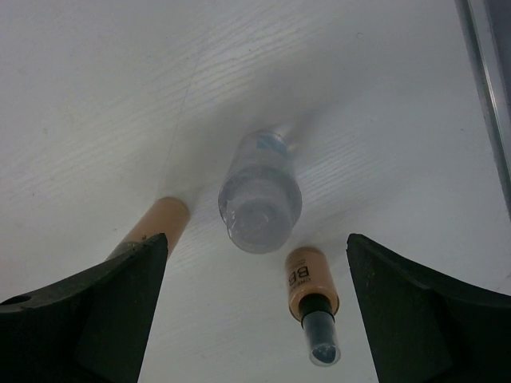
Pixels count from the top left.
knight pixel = Not found
